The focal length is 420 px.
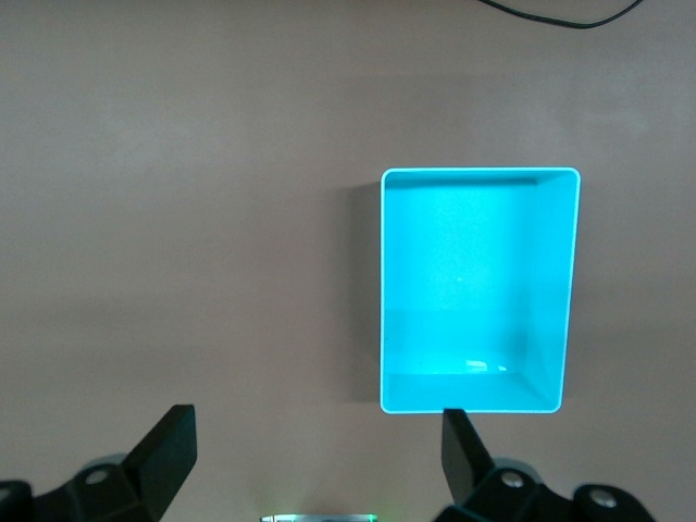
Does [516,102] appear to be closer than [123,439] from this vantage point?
Yes

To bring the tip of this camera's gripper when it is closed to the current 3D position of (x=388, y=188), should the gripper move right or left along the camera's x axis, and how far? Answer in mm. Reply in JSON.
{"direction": "right", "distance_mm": 64}

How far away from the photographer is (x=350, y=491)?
2.185 ft

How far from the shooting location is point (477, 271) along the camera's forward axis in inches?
23.89

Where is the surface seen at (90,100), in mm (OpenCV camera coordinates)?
(-359, -224, 576)

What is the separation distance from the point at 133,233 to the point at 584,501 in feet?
2.087

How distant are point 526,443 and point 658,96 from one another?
0.532 m

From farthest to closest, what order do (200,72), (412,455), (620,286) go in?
(412,455), (620,286), (200,72)

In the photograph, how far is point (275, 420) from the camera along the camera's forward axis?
2.130 ft

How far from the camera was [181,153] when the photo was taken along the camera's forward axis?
586 millimetres

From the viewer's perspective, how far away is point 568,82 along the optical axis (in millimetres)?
563

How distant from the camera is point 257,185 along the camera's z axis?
0.591 metres

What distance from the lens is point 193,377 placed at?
2.099ft

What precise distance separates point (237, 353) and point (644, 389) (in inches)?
24.28

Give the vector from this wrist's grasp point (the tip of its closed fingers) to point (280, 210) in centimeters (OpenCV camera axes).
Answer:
(-8.9, -13.4, 43.3)

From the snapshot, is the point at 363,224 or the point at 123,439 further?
the point at 123,439

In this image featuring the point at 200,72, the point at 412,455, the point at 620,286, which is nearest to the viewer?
the point at 200,72

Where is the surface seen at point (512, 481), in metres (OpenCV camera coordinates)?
(0.040, 0.054, 0.103)

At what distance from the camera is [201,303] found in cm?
62.0

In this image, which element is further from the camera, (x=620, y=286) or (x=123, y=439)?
(x=123, y=439)

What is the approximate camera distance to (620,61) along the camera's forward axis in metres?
0.557

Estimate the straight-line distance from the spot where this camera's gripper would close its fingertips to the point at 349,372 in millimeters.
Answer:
483

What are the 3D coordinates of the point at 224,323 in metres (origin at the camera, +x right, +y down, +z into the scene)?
(-0.188, 0.090, 0.625)

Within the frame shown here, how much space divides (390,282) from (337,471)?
316 mm

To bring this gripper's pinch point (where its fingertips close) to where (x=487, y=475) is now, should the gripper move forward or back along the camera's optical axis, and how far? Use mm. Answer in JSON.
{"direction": "back", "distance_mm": 55}

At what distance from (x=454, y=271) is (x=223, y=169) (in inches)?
14.09

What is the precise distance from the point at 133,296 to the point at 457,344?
486mm
